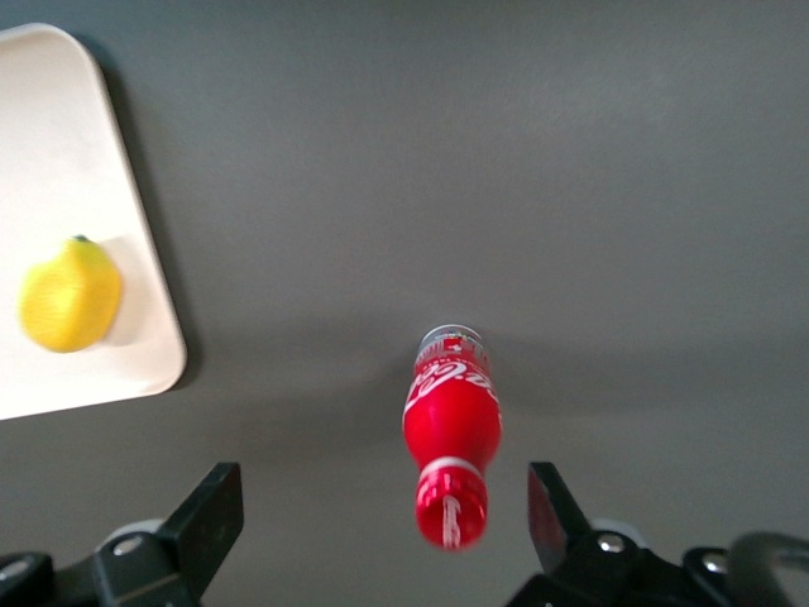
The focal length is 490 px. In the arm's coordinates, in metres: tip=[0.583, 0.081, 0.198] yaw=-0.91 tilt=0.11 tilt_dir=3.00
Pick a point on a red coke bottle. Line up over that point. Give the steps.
Red coke bottle: pixel (450, 423)
Going straight down, the gripper lands at: (419, 321)
Error right in the image ≈ 0.022 m
Error up in the image ≈ -0.009 m
Image right, in the arm's axes = (cos(yaw), sin(yaw)) = (cos(-0.91), sin(-0.91)) = (0.614, -0.790)
Image up, in the arm's axes = (-sin(yaw), cos(yaw)) = (0.790, 0.614)
Move = error right × image right + error up × image up = 0.022 × (0.614, -0.790) + (-0.009) × (0.790, 0.614) = (0.006, -0.023) m
Goal = tip + move = (0.583, 0.081) + (0.006, -0.023) = (0.589, 0.058) m
Distance to move = √(0.006² + (-0.023)²) = 0.024 m
Already lined up (within 0.02 m)? 0.024 ≥ 0.02, so no
